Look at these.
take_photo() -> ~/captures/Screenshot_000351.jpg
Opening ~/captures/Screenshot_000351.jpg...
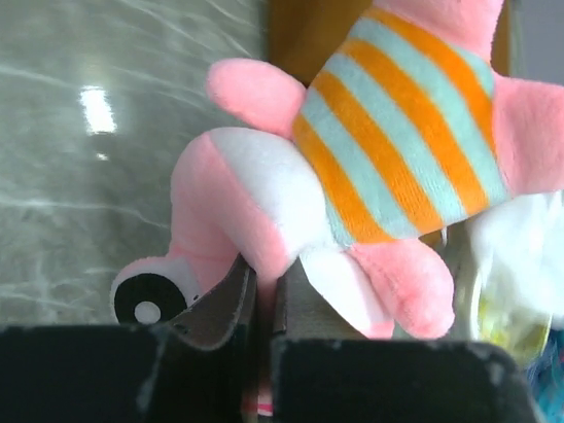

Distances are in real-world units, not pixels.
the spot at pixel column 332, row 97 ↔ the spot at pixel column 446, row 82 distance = 4 cm
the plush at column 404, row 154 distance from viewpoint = 13 cm
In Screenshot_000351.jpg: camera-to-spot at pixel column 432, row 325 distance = 14 cm
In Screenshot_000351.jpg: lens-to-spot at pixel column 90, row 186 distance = 28 cm
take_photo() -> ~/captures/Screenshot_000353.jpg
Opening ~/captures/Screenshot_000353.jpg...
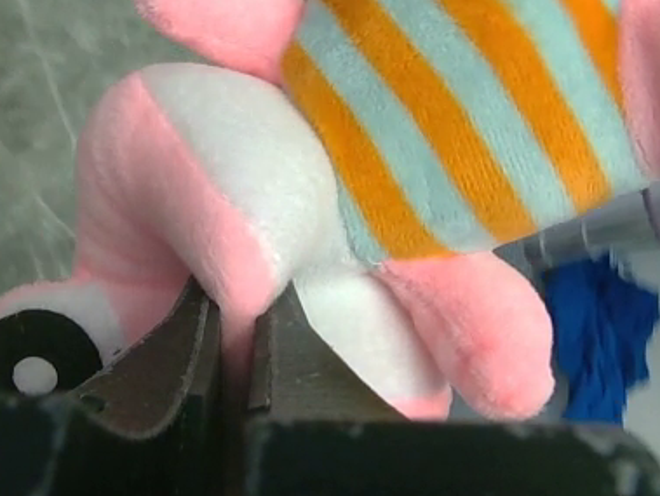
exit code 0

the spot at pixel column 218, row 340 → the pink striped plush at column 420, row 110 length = 6 cm
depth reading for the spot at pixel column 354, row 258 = 14 cm
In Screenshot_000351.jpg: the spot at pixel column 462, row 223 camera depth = 46 cm
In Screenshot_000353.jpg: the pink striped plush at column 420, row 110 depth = 13 cm
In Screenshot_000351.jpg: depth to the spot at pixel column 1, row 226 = 25 cm
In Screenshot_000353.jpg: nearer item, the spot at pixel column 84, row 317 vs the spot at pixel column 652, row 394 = The spot at pixel column 84, row 317
